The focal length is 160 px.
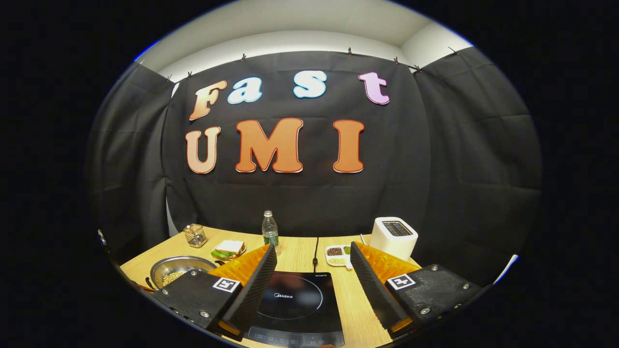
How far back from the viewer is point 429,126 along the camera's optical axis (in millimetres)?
709

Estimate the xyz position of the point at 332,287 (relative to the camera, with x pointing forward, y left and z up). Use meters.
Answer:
(0.319, -0.060, -0.344)

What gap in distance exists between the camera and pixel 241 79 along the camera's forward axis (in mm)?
722

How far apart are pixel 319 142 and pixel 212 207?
2.539 ft

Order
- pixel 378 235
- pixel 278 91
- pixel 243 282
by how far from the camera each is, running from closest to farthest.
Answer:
pixel 243 282
pixel 378 235
pixel 278 91

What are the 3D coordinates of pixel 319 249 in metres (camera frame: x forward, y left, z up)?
(0.603, -0.040, -0.352)

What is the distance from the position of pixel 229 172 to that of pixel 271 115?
0.42 meters

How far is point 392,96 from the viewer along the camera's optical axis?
2.322 ft

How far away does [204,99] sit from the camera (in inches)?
28.56

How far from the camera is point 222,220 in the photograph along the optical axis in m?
0.81

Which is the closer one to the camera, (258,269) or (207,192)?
(258,269)

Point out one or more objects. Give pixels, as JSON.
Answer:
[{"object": "cable", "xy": [316, 249]}, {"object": "pot", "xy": [176, 273]}, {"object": "cooktop", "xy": [295, 302]}]

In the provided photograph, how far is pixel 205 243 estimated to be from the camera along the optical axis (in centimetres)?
56.8

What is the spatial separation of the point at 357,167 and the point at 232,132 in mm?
708

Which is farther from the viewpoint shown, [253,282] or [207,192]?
[207,192]

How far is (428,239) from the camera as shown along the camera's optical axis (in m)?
0.68

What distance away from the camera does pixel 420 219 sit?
747mm

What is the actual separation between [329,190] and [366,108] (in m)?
0.54
